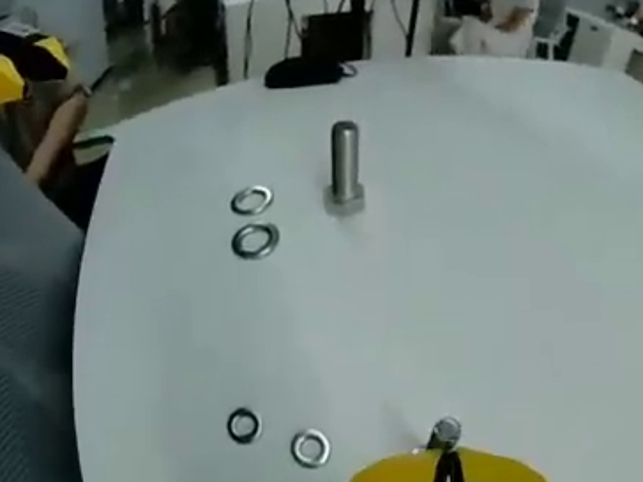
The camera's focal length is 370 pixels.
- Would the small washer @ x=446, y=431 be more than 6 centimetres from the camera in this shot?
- yes
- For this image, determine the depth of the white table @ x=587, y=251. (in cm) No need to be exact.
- approx. 24 centimetres
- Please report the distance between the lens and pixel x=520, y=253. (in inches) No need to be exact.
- approx. 10 inches
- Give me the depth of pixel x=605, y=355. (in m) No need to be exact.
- approx. 0.17 metres
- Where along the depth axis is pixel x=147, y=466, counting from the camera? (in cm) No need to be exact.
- approx. 16 centimetres
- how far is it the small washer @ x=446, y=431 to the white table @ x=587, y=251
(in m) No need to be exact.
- approx. 0.22 metres
